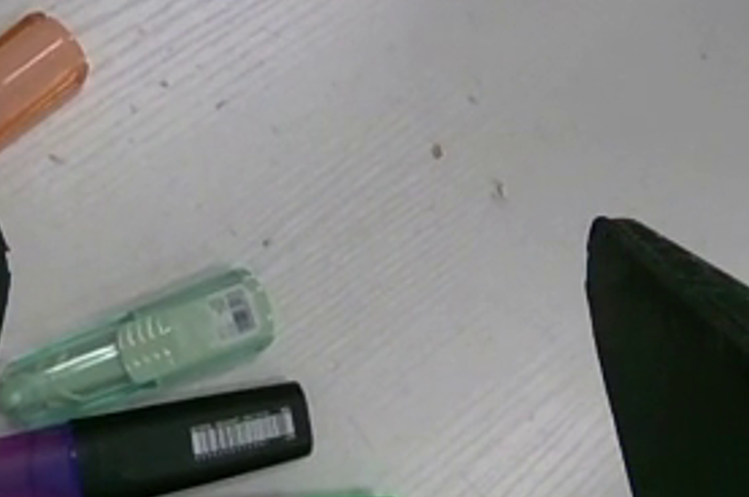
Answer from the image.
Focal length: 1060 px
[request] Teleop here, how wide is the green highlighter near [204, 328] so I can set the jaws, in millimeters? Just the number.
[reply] 25
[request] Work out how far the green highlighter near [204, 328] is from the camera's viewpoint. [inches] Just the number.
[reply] 12.8
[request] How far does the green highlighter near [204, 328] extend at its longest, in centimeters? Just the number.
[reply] 8.5
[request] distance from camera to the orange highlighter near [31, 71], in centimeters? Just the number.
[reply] 32.8
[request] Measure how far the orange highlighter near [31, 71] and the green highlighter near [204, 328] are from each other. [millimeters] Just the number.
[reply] 96
